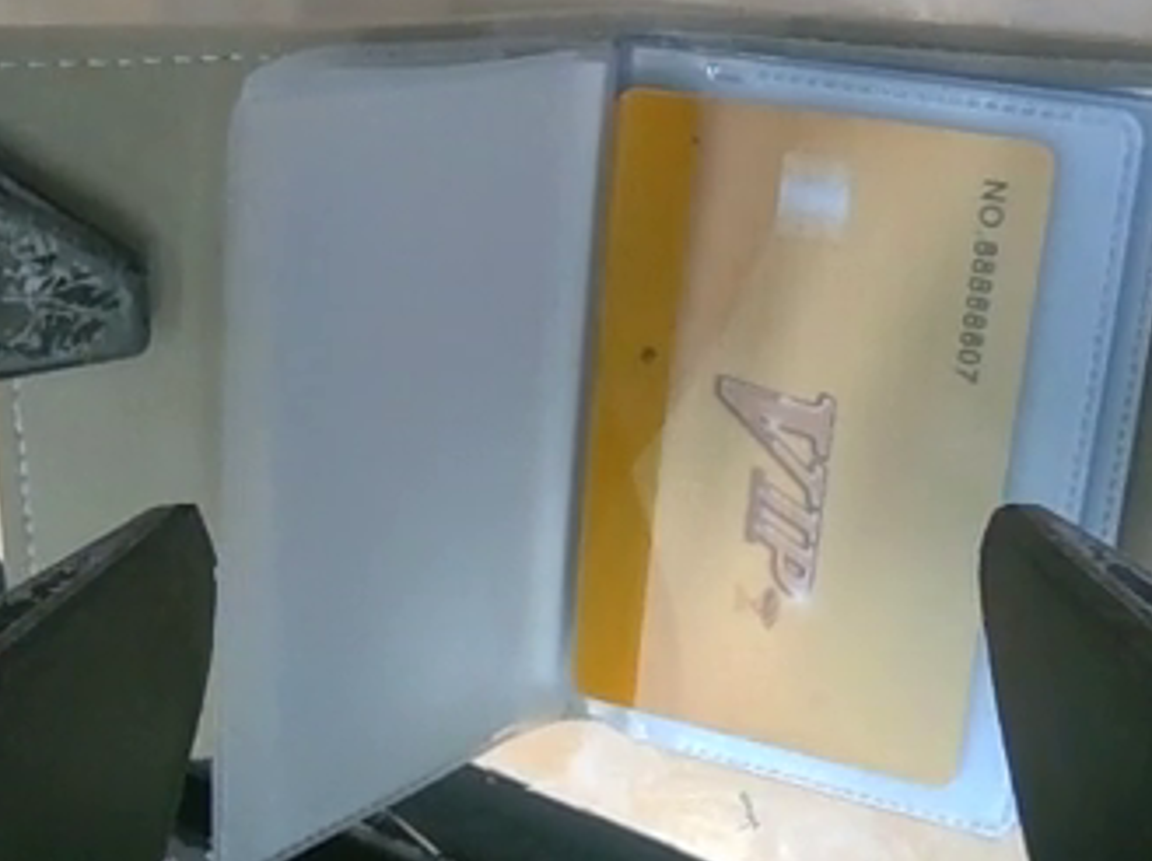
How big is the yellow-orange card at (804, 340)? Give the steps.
True size ≈ 8.5 cm
Edges: (746, 738), (838, 115)
Apparent size = √((838 - 746)² + (738 - 115)²) = 630 px
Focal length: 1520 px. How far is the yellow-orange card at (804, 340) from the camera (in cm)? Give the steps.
Depth = focal length · true size / apparent size = 1520 · 8.5 / 630 = 20.5 cm
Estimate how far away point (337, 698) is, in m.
0.180
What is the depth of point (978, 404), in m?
0.184
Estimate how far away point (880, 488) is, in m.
0.190
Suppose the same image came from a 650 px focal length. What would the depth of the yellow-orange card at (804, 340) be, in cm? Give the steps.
Depth = focal length · true size / apparent size = 650 · 8.5 / 630 = 8.8 cm
